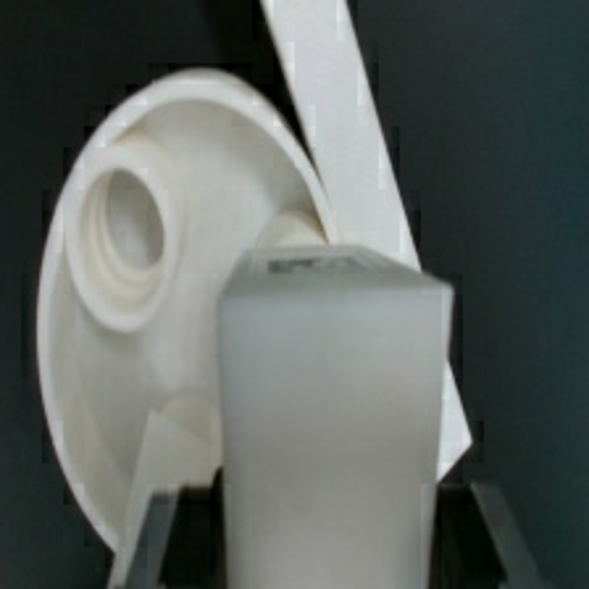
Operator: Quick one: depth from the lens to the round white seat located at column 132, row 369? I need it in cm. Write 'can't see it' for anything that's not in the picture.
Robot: 15.5 centimetres
